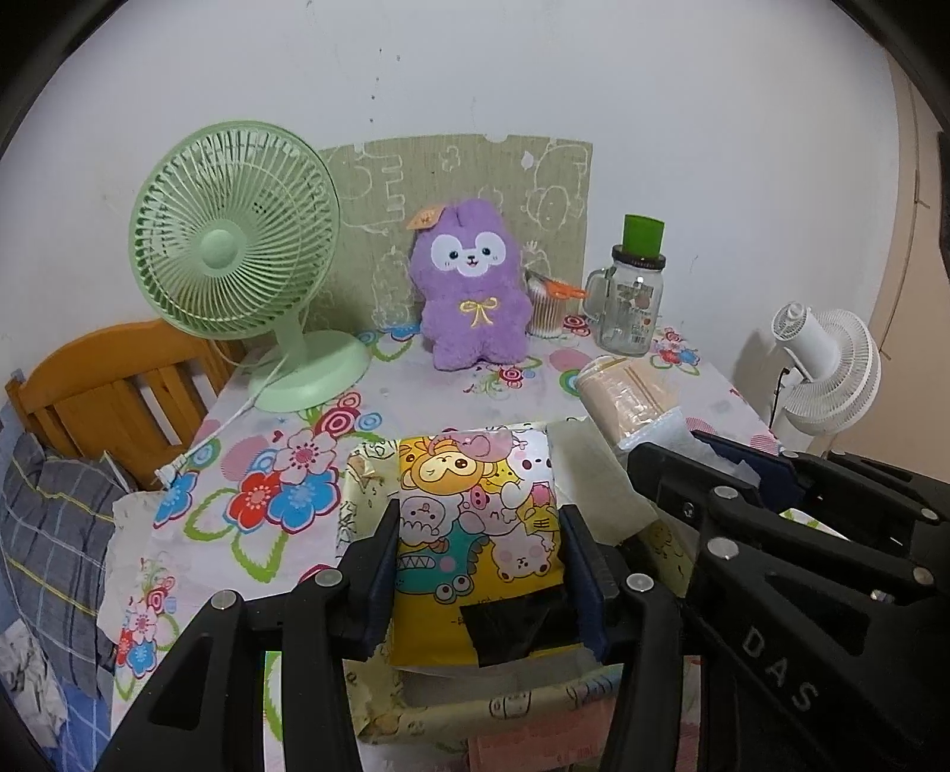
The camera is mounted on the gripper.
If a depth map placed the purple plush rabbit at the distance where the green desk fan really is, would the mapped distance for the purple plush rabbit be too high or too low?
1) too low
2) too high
1)

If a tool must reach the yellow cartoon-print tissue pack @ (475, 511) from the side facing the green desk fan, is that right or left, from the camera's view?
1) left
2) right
1)

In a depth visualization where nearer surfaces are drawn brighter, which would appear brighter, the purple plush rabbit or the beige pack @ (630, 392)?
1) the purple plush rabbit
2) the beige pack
2)

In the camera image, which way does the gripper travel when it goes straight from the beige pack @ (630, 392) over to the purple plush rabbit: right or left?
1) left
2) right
1)

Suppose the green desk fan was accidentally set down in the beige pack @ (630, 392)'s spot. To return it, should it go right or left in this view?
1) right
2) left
2)

